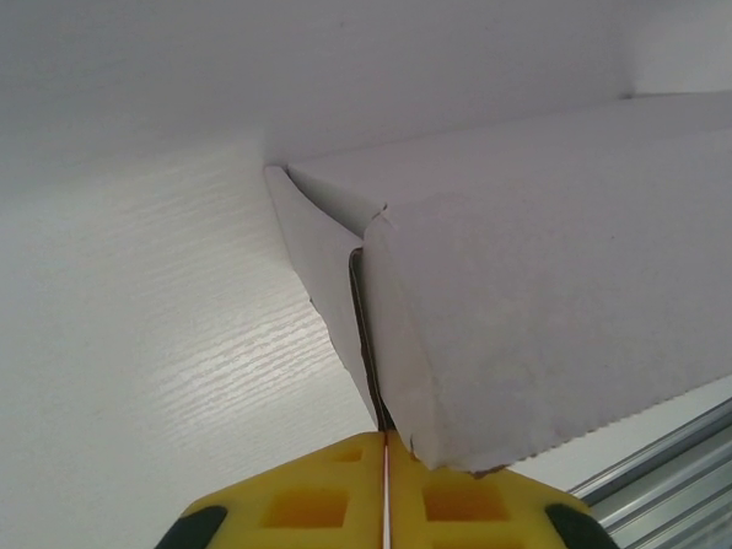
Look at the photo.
Which is at less depth: the surface at x=249, y=464 or the surface at x=226, y=232? Answer in a sentence. -> Comparing how far the surface at x=249, y=464 and the surface at x=226, y=232 are from the camera, the nearer is the surface at x=226, y=232.
For this image, is the surface at x=249, y=272 less than 220 millimetres away from the camera? -> Yep.
The surface at x=7, y=335 is how far from the camera? Answer in a sentence. -> The camera is separated from the surface at x=7, y=335 by 151 millimetres.
